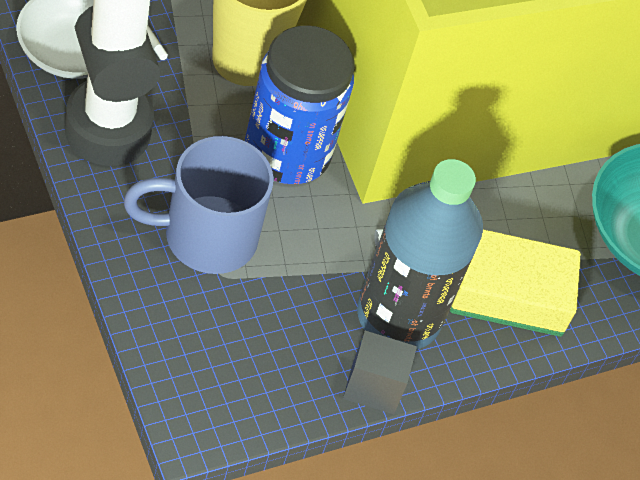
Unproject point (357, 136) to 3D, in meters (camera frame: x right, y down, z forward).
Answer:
(0.030, -0.084, 1.425)

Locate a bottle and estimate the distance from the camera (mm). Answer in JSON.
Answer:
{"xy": [422, 257], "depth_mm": 1265}

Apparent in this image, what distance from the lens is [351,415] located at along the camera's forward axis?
1.334 m

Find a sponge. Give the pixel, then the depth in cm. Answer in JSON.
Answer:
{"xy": [520, 284], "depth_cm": 137.9}

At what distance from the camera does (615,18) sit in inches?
52.52

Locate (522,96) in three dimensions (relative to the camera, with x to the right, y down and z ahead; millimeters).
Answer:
(159, -113, 1385)

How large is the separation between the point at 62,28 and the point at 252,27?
17.9cm

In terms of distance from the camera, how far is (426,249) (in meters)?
1.262

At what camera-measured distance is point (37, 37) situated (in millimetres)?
1474

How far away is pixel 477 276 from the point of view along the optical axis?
1.376 m

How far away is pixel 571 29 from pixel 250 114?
270 millimetres

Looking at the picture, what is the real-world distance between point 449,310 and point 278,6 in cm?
30.9

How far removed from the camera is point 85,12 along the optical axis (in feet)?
4.411

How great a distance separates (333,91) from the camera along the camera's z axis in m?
1.346

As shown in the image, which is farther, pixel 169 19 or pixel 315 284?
pixel 169 19

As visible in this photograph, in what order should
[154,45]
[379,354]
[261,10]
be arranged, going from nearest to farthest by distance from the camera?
[379,354] → [261,10] → [154,45]

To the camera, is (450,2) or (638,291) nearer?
(638,291)

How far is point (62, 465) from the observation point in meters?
2.242

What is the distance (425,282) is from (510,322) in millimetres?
136
